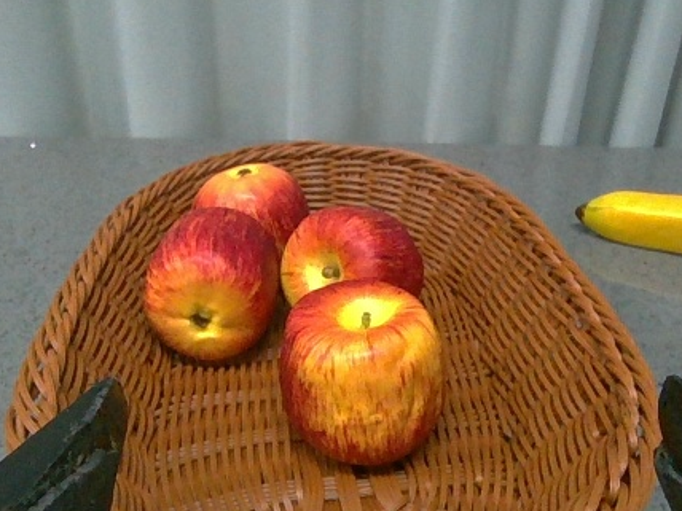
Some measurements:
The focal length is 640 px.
Which sits closer to the camera, the spot at x=482, y=338 or the big yellow-red apple @ x=360, y=370, in this frame?
The big yellow-red apple @ x=360, y=370.
How distant is the spot at x=482, y=338 from the big yellow-red apple @ x=360, y=370?
approx 123 mm
Which is closer to the camera if you compare the spot at x=66, y=193 and the spot at x=499, y=320?
the spot at x=499, y=320
Which is closest to the camera between the spot at x=478, y=265 and the spot at x=348, y=37?
The spot at x=478, y=265 is nearer the lens.
Please report the distance between the lens and the spot at x=429, y=13.
The camera is 603 mm from the spot at x=429, y=13.
